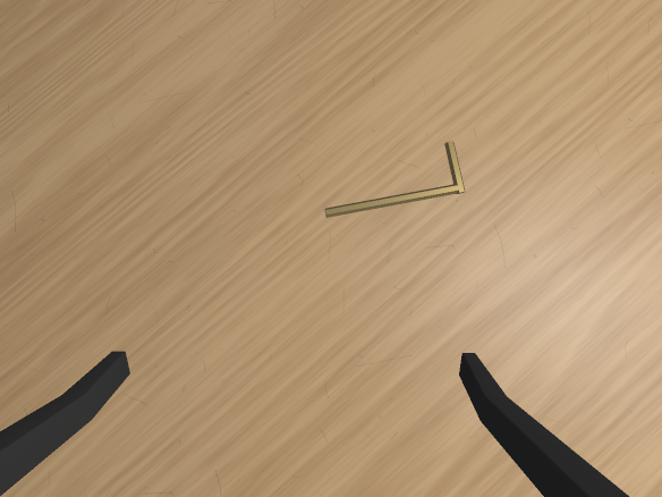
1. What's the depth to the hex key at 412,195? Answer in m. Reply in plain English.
The distance from the camera to the hex key at 412,195 is 0.205 m.
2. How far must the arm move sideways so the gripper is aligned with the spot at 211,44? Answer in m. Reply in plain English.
The lateral move that lines the hand up with the spot at 211,44 is 0.073 m to the left.
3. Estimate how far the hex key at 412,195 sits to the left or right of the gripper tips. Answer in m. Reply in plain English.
Lining my fingers up with the hex key at 412,195 takes a sideways move of 0.059 m to the right.
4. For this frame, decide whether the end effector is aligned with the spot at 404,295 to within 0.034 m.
no
